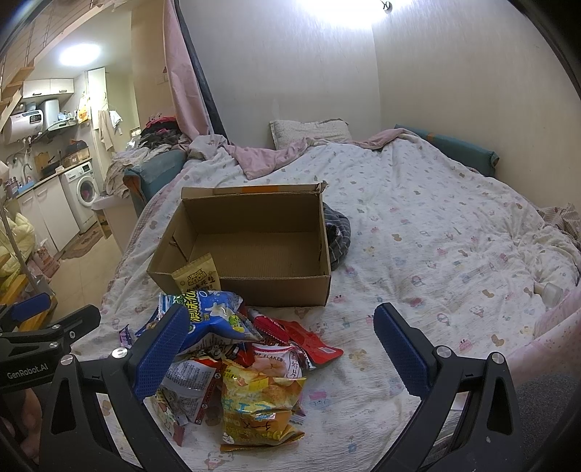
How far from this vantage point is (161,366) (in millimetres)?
73

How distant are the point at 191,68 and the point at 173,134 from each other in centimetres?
45.3

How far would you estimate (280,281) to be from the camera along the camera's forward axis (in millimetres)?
286

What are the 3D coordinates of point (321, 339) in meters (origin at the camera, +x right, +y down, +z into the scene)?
(0.054, 0.134, 0.283)

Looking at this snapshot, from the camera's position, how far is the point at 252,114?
5.048ft

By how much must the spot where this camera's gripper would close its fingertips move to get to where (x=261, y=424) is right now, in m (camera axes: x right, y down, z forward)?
(-0.018, 0.116, 0.010)

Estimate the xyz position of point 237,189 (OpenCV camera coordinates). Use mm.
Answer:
(-117, -139, 578)

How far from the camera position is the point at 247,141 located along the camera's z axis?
5.375 ft

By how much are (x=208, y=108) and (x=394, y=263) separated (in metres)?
1.281

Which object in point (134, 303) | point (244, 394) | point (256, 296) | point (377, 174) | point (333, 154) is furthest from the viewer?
point (333, 154)

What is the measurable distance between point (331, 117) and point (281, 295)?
1724mm

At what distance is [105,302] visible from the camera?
379mm

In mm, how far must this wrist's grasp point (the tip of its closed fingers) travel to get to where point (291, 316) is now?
211

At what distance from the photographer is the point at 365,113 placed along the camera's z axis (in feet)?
5.163

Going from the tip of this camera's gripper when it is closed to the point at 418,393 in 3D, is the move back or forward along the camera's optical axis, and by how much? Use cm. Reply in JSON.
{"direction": "back", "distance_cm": 7.3}

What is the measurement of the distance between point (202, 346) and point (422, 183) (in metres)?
0.846

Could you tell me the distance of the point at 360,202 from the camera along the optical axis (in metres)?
0.616

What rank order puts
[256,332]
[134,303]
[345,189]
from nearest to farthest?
[256,332] < [134,303] < [345,189]

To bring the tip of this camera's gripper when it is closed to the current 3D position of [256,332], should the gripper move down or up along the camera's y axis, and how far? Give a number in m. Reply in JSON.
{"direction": "down", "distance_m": 0.059}

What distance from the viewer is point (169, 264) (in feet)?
1.197

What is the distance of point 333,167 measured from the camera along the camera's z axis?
847 mm

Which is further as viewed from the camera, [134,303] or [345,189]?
[345,189]

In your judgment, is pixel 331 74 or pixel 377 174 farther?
pixel 331 74

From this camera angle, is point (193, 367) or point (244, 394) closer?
point (244, 394)

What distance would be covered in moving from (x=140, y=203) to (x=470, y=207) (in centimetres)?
106.6

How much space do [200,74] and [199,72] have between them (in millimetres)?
22

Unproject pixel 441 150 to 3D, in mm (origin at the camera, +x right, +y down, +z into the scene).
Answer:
(874, -499, 915)
